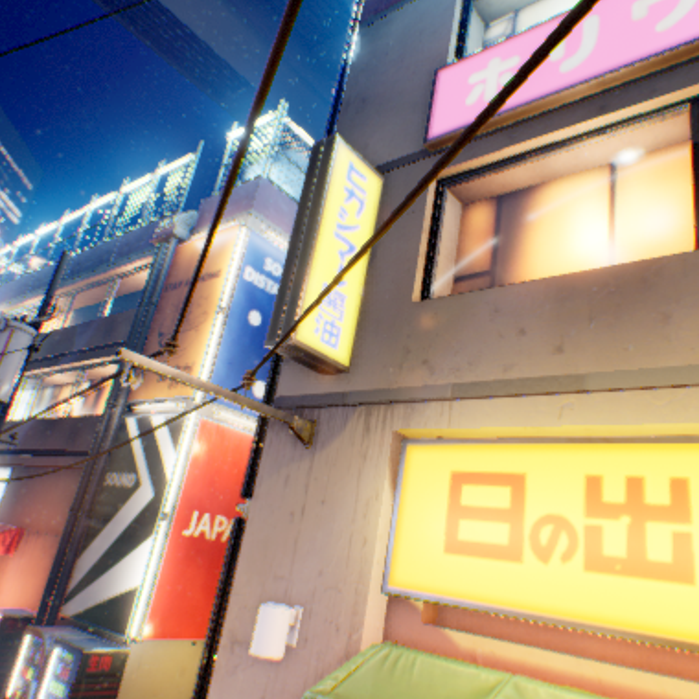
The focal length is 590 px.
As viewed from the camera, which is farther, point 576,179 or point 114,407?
point 114,407

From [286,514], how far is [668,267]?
4.29m

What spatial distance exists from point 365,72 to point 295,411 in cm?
504

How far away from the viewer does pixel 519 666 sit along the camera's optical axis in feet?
14.4

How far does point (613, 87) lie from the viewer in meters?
5.45

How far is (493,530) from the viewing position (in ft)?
15.6

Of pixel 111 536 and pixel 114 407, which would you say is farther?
pixel 114 407

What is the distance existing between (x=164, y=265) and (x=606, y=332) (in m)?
13.1

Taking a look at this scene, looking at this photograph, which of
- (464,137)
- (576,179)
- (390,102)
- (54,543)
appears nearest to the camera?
(464,137)

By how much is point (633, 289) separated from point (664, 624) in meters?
2.44

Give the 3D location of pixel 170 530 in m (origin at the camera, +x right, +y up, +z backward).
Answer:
(-3.52, -3.59, -12.00)

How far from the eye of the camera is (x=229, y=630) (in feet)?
20.0

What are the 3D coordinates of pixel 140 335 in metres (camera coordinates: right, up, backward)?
(-5.12, 0.36, -14.96)

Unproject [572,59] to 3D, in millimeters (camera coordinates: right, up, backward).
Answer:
(2245, 2895, -5712)

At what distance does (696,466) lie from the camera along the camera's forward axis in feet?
13.0

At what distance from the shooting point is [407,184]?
6879mm

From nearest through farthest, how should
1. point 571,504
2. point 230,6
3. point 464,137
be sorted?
point 464,137, point 571,504, point 230,6

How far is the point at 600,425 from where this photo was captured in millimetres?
4394

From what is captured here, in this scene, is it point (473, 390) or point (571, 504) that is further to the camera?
point (473, 390)

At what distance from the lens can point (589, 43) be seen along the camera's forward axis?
5.65m

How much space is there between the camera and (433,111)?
6836 millimetres

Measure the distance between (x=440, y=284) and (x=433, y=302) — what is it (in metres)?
0.74

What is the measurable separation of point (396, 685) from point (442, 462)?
5.91ft
